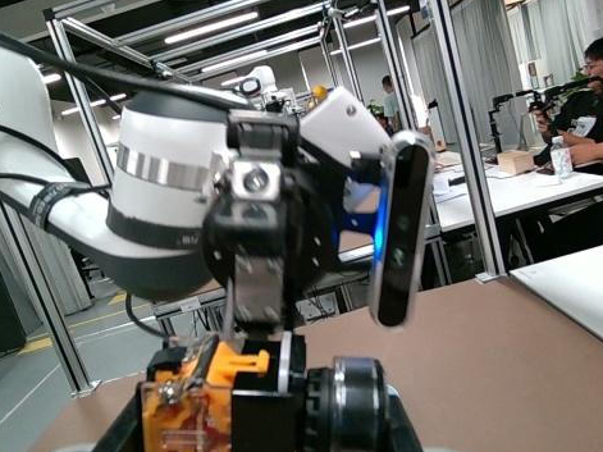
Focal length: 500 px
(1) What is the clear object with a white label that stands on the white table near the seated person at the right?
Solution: It is a plastic water bottle.
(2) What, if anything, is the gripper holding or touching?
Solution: No object can clearly be seen in the grasp of the gripper.
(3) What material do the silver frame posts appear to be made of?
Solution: Metal
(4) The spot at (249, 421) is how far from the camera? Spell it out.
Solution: thirteen centimetres
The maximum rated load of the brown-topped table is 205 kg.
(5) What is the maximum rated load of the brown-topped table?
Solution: The maximum rated load of the brown-topped table is 205 kg.
